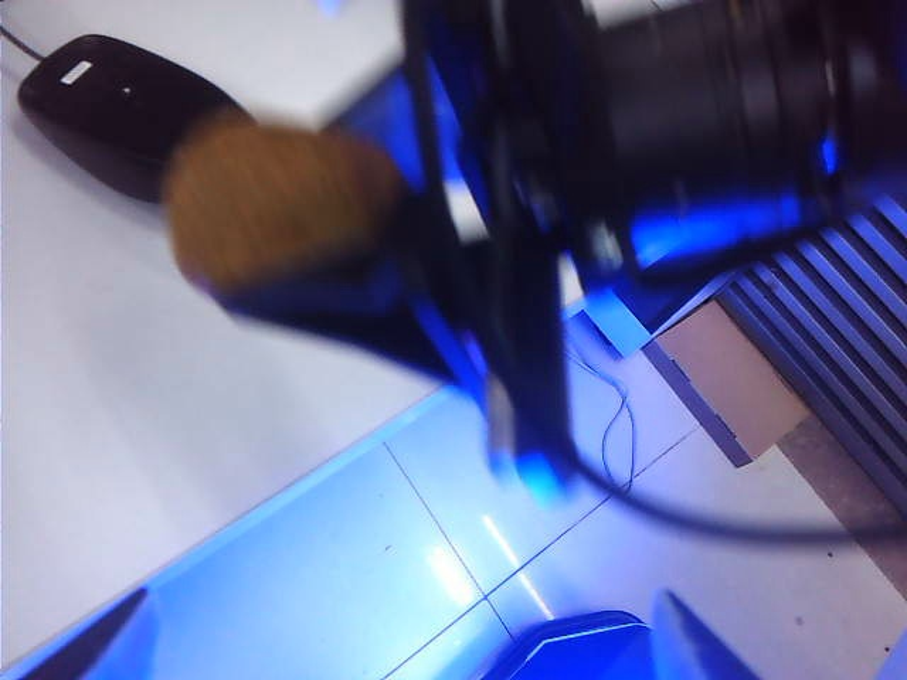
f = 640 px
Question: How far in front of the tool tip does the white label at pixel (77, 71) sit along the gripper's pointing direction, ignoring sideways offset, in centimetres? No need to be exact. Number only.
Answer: 24

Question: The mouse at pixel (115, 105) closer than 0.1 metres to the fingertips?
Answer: Nope.

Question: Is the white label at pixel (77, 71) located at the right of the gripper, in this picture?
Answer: Nope.

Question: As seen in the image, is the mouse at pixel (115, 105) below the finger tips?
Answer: Nope.

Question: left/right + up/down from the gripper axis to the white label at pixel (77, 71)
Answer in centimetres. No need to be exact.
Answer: left by 16, then up by 5

